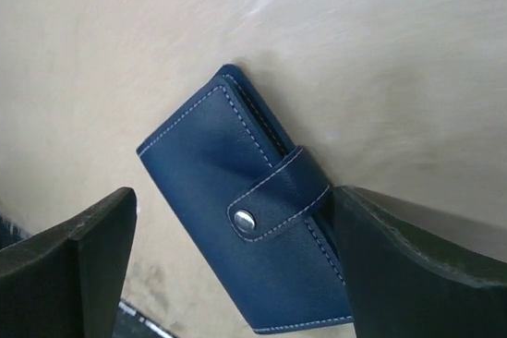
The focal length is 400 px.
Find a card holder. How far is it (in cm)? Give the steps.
Position in the image: (242, 182)
Opposite edges: (188, 101), (335, 323)
Size in pixels = sqrt((335 - 188)^2 + (323 - 101)^2) = 266 px
True size: about 11.0 cm
Distance = focal length * true size / size in pixels = 400 * 11.0 / 266 = 16.5 cm
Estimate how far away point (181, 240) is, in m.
0.23
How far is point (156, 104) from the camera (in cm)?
19.9
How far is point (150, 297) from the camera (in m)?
0.28
